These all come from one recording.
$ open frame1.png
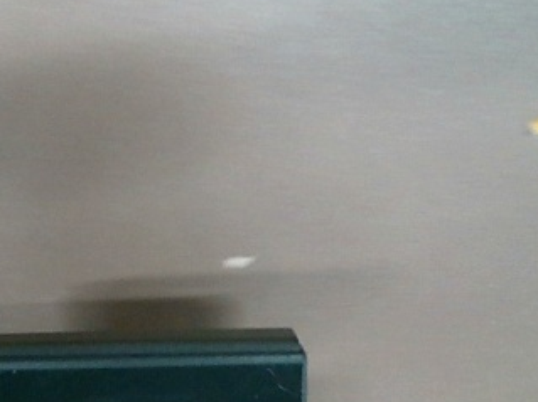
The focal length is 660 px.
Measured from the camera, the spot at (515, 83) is 0.175 m away.
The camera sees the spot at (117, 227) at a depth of 0.164 m.
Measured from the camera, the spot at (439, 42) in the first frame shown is 0.169 m away.
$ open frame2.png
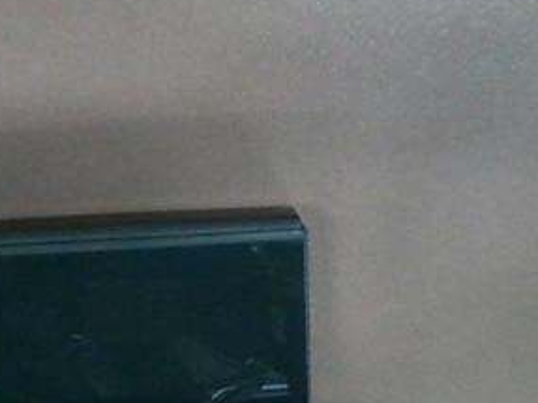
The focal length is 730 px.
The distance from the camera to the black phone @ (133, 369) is 0.143 m.
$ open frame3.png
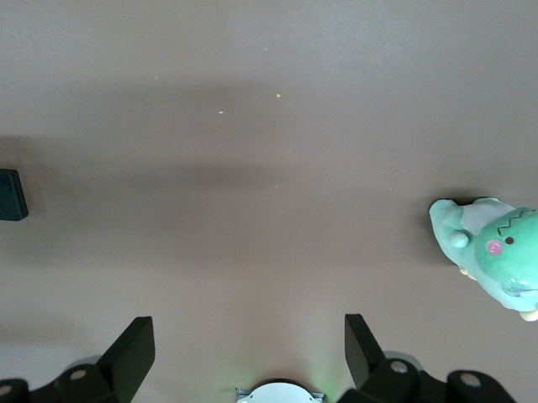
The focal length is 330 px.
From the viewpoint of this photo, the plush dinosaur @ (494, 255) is 0.372 m away.
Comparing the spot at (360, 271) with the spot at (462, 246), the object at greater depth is the spot at (360, 271).
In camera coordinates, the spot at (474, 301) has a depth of 0.580 m.
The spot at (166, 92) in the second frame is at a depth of 0.150 m.
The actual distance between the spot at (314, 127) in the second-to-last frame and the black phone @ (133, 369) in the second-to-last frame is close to 0.062 m.
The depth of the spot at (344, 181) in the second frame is 0.159 m.
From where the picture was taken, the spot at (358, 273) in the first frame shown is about 0.179 m away.
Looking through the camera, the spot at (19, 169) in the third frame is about 0.499 m away.
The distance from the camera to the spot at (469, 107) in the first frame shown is 0.174 m.
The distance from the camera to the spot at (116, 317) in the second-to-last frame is 0.140 m.
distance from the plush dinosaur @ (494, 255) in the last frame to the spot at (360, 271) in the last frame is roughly 0.222 m
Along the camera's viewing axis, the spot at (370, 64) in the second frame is 0.154 m out.
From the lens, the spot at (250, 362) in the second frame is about 0.146 m away.
